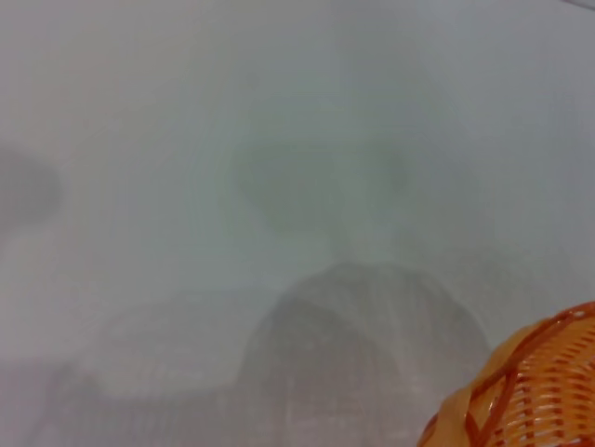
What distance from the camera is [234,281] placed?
26.8 cm

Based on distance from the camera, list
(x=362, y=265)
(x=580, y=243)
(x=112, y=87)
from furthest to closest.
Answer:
(x=580, y=243) → (x=362, y=265) → (x=112, y=87)

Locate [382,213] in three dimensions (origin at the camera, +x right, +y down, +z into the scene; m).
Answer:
(0.054, -0.007, 0.332)

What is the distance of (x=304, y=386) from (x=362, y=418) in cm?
3.8

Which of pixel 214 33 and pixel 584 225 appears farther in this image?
pixel 584 225

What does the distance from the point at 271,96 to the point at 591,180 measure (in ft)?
1.003

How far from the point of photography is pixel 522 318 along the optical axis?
14.86 inches

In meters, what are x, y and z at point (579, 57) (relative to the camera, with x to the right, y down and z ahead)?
(0.258, -0.151, 0.511)

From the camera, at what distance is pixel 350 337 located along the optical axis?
11.66 inches

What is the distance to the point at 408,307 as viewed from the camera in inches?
12.78

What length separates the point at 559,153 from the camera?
453mm

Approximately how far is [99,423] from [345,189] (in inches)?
6.87

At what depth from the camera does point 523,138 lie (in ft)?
1.415

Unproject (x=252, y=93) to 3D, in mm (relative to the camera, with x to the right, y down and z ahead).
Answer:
(-21, -70, 301)

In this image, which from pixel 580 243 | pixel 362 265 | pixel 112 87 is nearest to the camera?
pixel 112 87

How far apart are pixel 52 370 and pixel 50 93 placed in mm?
114

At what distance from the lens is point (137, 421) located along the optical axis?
228mm

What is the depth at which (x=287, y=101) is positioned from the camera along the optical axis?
12.32 inches

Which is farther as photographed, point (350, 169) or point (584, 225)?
point (584, 225)

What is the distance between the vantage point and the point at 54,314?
0.724 feet

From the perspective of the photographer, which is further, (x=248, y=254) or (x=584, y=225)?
(x=584, y=225)

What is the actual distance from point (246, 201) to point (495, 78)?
0.250 m

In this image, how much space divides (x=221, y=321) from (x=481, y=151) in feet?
0.775
